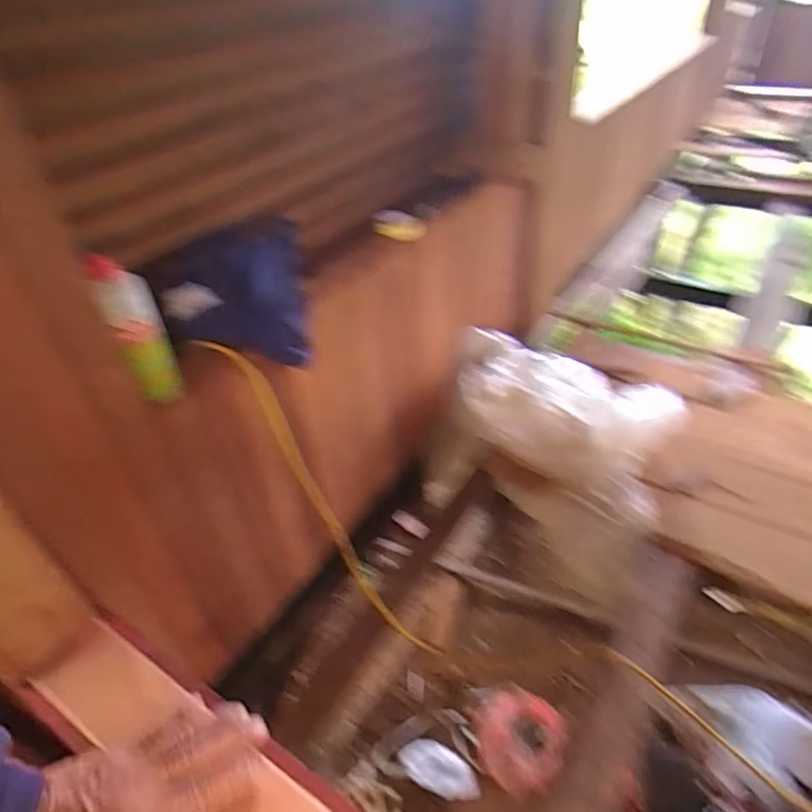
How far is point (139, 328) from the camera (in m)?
0.724
